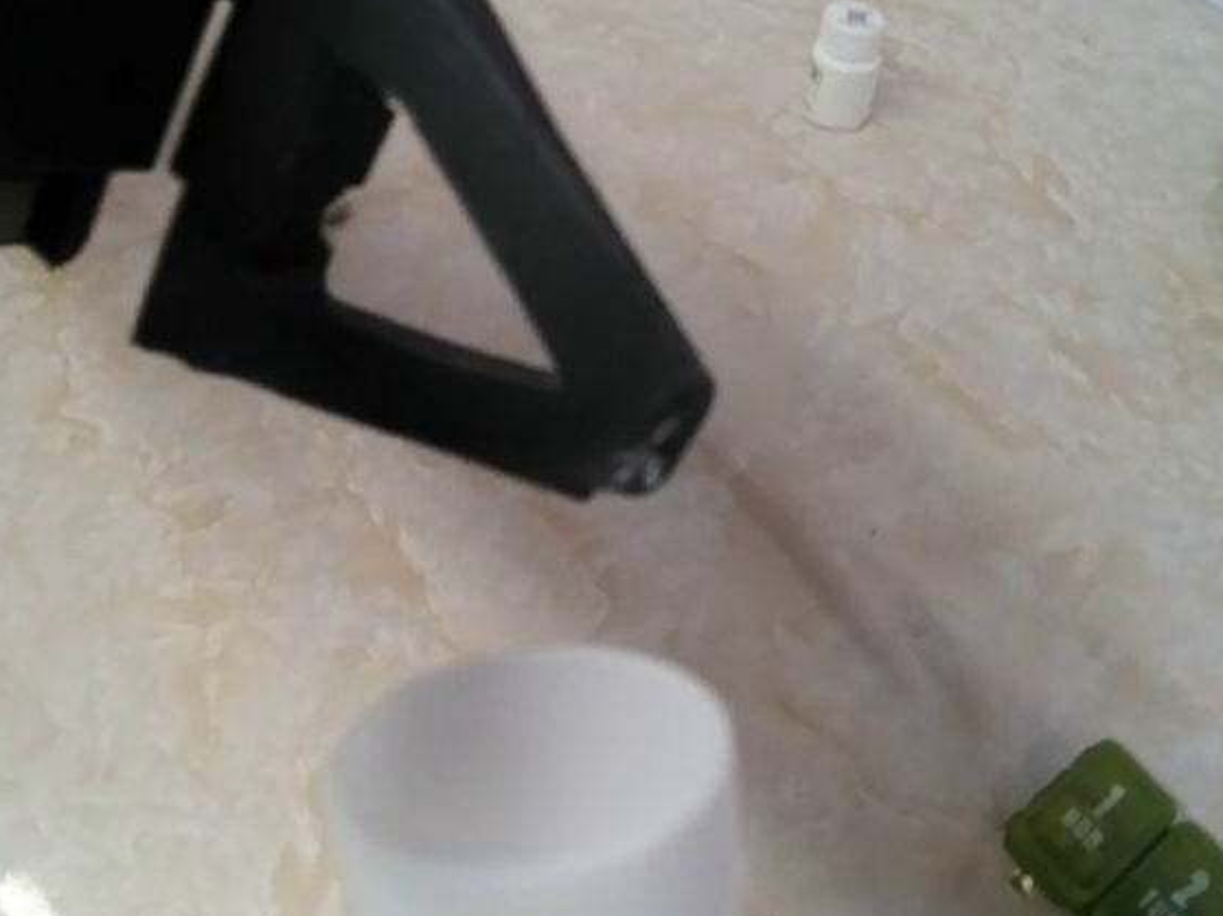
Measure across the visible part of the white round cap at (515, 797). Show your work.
True size ≈ 2.7 cm
Edge pixels: (323, 797), (737, 797)
Size in the image = 737 - 323 = 414 px
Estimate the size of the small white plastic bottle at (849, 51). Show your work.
True size ≈ 5.5 cm
Edge pixels: (832, 129), (860, 3)
Size in the image = sqrt((860 - 832)^2 + (129 - 3)^2) = 129 px
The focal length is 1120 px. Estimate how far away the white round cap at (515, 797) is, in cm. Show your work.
Depth = focal length * true size / size in the image = 1120 * 2.7 / 414 = 7.3 cm
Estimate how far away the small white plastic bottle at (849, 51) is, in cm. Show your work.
Depth = focal length * true size / size in the image = 1120 * 5.5 / 129 = 47.8 cm
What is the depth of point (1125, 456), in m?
0.351
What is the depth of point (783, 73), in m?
0.494
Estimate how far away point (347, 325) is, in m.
0.132
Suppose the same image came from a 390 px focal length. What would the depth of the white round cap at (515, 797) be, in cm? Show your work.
Depth = focal length * true size / size in the image = 390 * 2.7 / 414 = 2.5 cm
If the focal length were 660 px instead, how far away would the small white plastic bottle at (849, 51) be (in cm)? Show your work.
Depth = focal length * true size / size in the image = 660 * 5.5 / 129 = 28.1 cm
